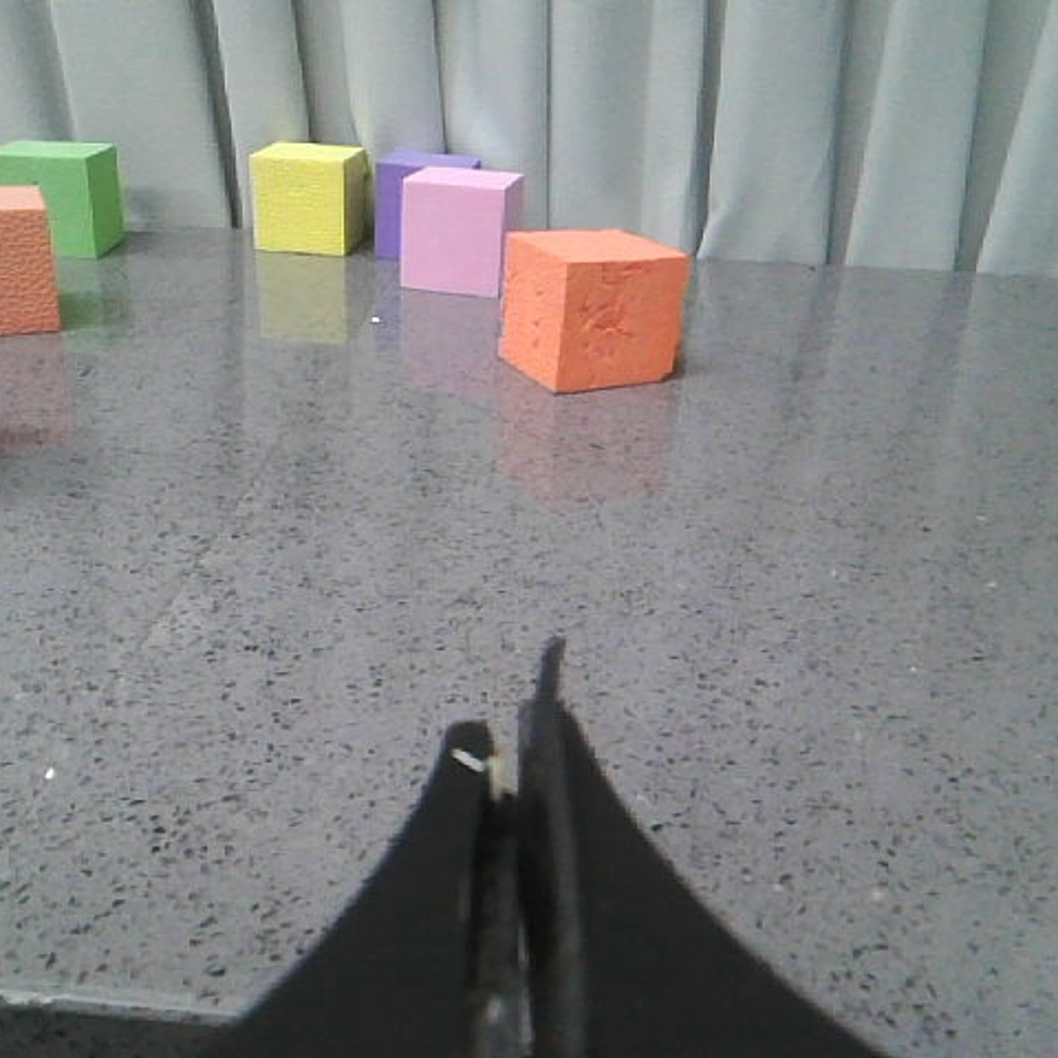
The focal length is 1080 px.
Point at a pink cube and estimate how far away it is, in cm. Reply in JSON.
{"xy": [459, 210], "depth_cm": 61.6}
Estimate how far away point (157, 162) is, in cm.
74.2
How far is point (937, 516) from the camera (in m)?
0.39
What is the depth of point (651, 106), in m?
0.71
